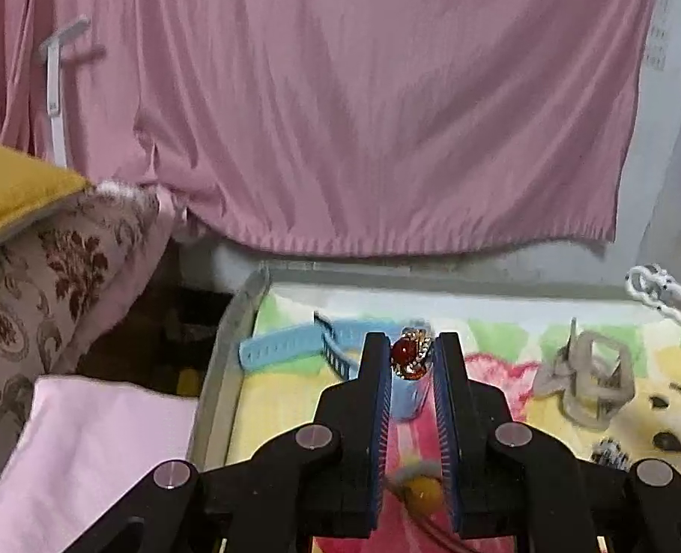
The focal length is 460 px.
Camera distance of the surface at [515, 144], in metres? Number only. 1.072
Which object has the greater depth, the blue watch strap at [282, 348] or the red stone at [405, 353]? blue watch strap
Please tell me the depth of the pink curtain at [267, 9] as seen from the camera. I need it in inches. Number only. 36.7
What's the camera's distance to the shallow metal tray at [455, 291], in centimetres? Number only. 31.4
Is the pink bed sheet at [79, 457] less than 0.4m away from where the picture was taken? yes
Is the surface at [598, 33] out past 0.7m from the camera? yes
